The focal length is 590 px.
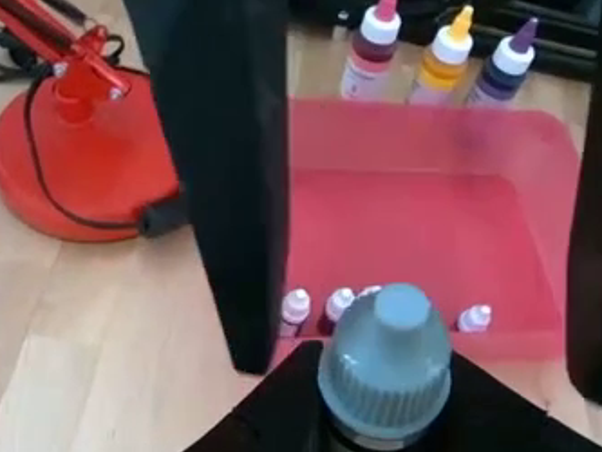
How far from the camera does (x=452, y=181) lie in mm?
494

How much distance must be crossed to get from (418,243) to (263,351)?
1.272 feet

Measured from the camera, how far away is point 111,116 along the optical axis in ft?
1.41

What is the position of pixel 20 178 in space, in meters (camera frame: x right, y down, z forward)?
(-0.187, -0.032, 0.392)

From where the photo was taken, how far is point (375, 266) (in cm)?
43.3

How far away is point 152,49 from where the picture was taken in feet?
0.21

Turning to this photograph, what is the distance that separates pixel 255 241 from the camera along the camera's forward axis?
0.07 meters

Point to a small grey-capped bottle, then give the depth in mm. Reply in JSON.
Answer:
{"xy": [384, 360], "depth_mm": 72}

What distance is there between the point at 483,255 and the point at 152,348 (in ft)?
0.85

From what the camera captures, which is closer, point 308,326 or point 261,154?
point 261,154

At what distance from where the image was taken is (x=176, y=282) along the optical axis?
0.40 m

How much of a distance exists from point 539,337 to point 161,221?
0.25m

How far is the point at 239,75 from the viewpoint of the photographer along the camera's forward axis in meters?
0.06

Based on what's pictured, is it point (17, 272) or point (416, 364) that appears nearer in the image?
point (416, 364)

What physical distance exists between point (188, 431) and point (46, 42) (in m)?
0.26

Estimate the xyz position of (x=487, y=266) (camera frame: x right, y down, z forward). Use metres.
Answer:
(0.144, 0.032, 0.451)

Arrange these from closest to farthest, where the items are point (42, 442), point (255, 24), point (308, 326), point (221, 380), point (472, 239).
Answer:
point (255, 24) → point (42, 442) → point (221, 380) → point (308, 326) → point (472, 239)

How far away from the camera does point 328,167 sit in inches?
18.66
